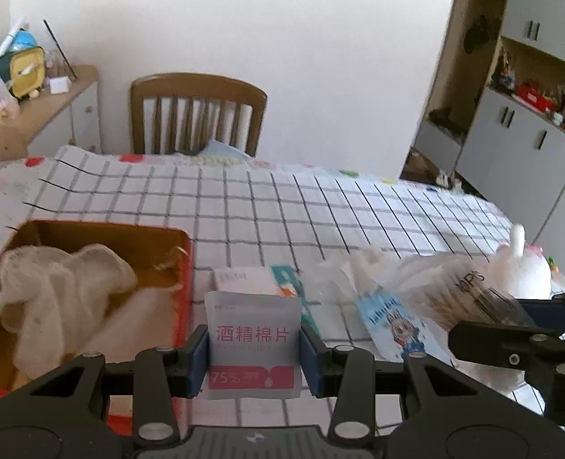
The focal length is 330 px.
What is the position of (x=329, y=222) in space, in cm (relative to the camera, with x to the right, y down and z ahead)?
(6.7, -1.1, 47.4)

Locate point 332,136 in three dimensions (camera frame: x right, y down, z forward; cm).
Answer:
(20.3, -37.4, 131.0)

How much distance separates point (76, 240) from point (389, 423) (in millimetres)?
342

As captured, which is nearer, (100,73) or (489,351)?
(489,351)

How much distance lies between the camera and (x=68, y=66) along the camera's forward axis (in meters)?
0.818

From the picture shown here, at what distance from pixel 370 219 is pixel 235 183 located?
8.43 inches

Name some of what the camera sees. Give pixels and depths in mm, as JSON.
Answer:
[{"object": "blue cartoon pouch", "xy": [396, 326], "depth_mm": 301}, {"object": "crumpled cream cloth", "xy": [61, 286], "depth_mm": 229}, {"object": "tissue pack", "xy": [253, 279], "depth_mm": 326}, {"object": "bench", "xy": [258, 206], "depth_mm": 470}]

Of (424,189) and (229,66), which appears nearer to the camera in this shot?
(424,189)

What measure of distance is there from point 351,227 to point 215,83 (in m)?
0.751

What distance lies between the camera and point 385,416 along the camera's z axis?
0.249 meters

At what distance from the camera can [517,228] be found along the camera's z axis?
0.370 meters

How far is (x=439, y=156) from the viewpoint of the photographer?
274.0 centimetres

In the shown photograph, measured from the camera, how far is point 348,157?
1.386 m

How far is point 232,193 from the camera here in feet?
1.585

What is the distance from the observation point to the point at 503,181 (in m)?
2.065

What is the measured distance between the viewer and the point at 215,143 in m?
1.073

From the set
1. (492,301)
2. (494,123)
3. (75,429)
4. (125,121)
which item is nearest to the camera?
(75,429)

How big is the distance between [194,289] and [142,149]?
0.937m
